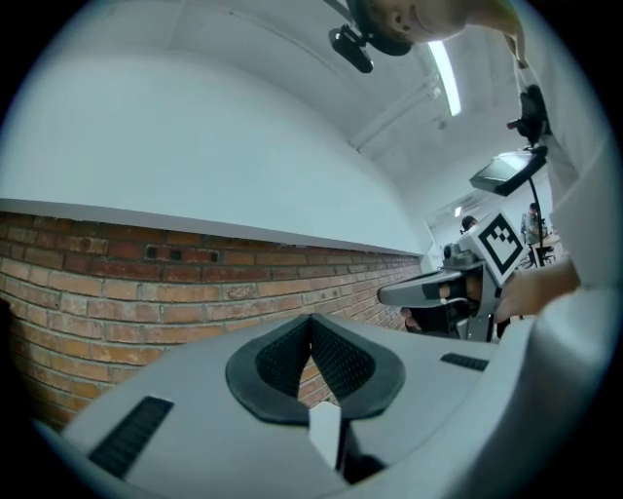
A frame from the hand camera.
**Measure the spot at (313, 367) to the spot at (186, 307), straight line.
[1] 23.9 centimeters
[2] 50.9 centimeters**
[2] 50.9 centimeters

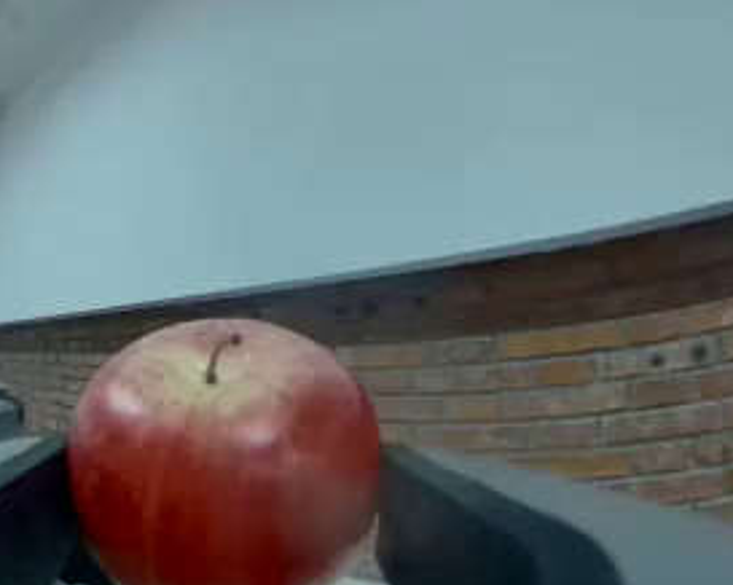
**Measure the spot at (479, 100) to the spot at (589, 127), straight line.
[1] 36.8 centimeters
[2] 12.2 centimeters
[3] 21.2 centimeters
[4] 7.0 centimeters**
[3] 21.2 centimeters

